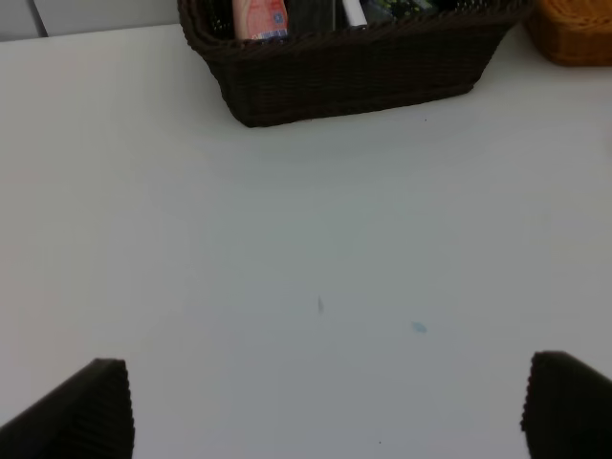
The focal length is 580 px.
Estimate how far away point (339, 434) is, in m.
0.344
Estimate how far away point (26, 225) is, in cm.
43.8
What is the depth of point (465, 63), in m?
0.482
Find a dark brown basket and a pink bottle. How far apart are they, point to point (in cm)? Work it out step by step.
Dark brown basket: pixel (355, 76), depth: about 47.1 cm
Pink bottle: pixel (260, 18), depth: about 48.2 cm
Offset in the image plane: about 9.2 cm
Depth offset = 48.2 - 47.1 = 1.1 cm
Straight-line distance = sqrt(offset in the image plane^2 + depth offset^2) = sqrt(9.2^2 + 1.1^2) = 9.3 cm
